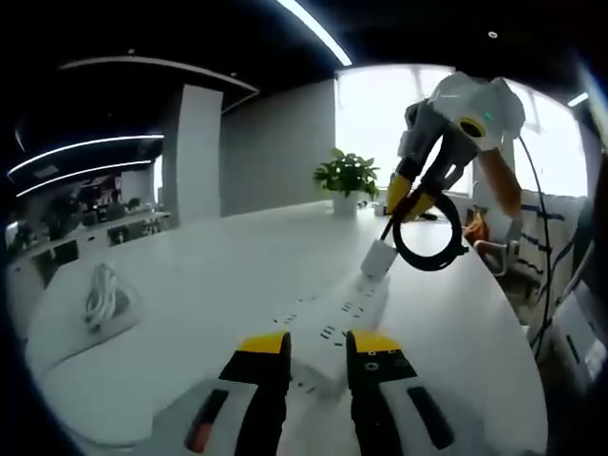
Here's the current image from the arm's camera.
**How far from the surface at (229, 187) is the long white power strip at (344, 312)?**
Around 3.601 meters.

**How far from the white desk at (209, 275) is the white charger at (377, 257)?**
Around 0.285 meters.

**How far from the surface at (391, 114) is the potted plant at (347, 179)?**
Around 1.667 meters.

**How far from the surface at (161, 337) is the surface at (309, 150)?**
Around 2.697 meters.

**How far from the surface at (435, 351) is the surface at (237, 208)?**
Around 3.562 meters.

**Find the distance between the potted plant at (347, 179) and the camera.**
Close to 0.964 meters.

